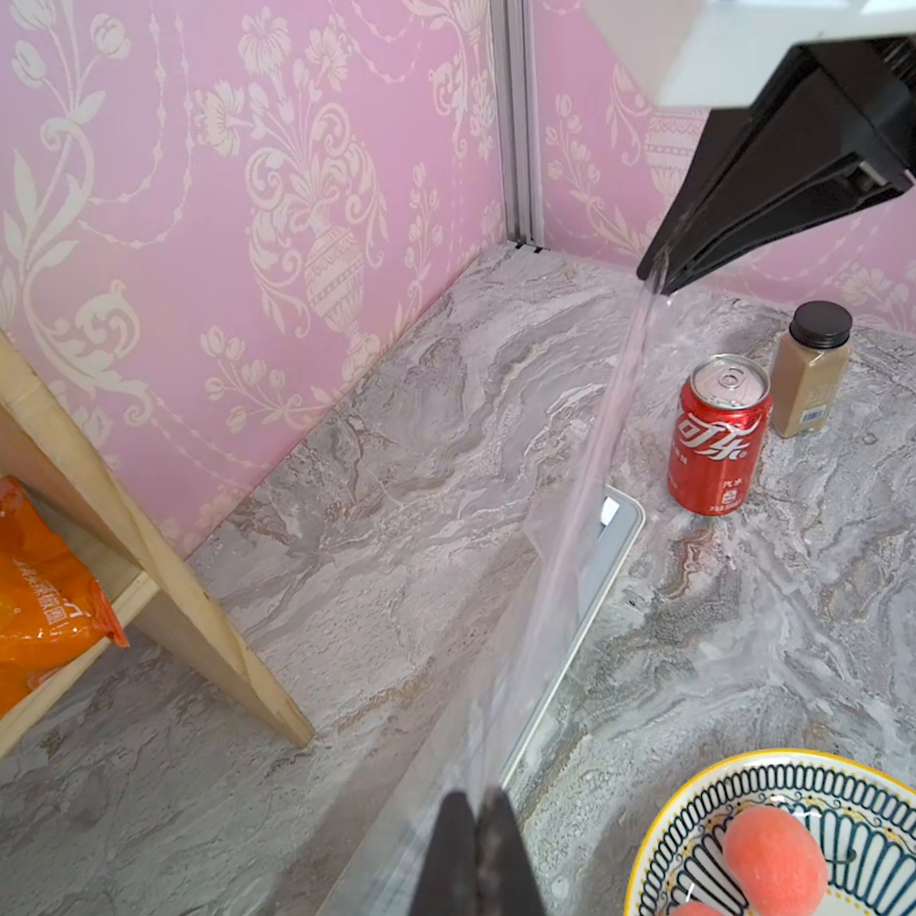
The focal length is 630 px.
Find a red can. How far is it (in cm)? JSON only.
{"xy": [728, 399], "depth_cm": 43.9}
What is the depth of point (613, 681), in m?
0.440
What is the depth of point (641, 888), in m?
0.334
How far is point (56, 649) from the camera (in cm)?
23.0
